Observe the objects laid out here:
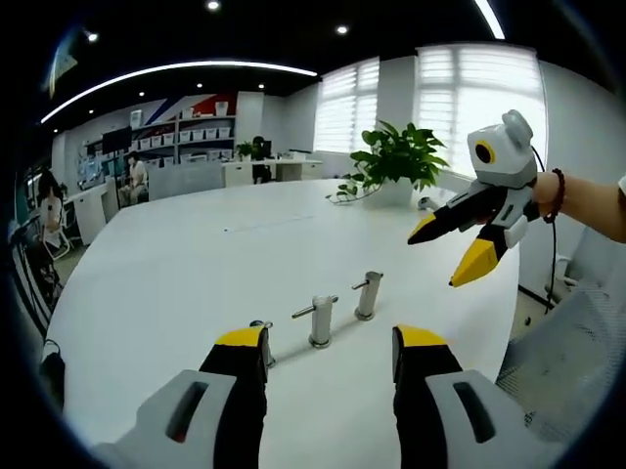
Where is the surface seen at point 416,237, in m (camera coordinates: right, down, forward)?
(0.086, -0.001, 0.188)

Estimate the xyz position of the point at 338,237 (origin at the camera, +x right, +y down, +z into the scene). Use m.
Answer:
(0.029, -0.002, 0.491)

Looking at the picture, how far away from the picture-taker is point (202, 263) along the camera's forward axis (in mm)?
338

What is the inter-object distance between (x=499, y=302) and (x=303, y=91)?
5.210 meters

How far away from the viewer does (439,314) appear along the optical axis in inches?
10.37

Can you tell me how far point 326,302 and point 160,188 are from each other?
1085 mm

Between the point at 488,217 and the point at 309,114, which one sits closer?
the point at 488,217

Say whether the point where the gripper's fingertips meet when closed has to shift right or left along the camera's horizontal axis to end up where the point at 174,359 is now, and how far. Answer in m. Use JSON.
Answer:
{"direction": "left", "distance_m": 0.174}

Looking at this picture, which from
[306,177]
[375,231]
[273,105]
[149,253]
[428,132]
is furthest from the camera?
[273,105]

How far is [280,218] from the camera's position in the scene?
0.583 m

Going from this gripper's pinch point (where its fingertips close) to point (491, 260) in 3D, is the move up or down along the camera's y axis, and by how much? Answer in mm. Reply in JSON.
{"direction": "up", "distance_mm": 43}

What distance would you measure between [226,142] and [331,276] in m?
4.982

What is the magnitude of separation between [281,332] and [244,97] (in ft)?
18.198

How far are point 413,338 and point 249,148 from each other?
343.7 centimetres

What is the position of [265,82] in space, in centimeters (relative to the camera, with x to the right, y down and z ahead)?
(-153.8, -393.0, 395.0)

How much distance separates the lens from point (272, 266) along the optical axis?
357mm

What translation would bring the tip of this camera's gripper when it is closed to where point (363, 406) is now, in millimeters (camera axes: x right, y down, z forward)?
(30, 98, 28)

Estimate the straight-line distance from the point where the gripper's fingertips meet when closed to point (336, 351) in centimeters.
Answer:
11.4

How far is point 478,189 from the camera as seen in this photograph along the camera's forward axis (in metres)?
0.185

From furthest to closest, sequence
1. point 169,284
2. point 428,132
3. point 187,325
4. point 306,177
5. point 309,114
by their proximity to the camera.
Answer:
point 309,114 > point 306,177 > point 428,132 > point 169,284 > point 187,325

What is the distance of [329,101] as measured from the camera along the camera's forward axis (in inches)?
134.96

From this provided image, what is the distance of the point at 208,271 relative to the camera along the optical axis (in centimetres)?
31.9

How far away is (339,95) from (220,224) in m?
3.788

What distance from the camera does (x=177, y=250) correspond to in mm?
365

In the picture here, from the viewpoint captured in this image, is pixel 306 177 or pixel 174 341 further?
pixel 306 177

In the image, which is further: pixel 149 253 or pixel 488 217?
pixel 149 253

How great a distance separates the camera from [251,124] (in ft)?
14.097
